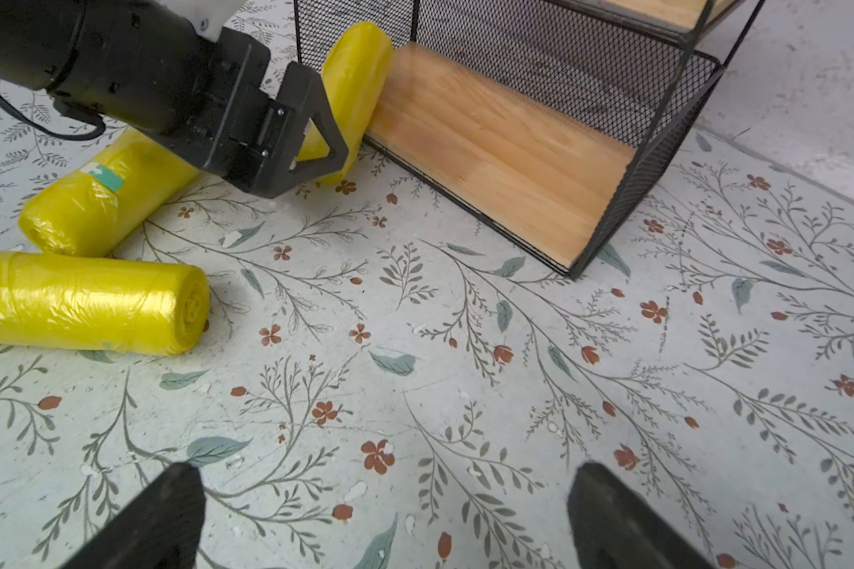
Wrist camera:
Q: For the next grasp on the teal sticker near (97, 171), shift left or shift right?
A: left
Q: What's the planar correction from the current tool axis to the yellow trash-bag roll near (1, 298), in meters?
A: left by 0.204 m and down by 0.042 m
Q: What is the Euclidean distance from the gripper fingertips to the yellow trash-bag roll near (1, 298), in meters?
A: 0.246 m
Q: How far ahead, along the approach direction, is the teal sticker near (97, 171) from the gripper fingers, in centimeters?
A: 21.2 cm
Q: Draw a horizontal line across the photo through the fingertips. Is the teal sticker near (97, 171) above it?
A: yes
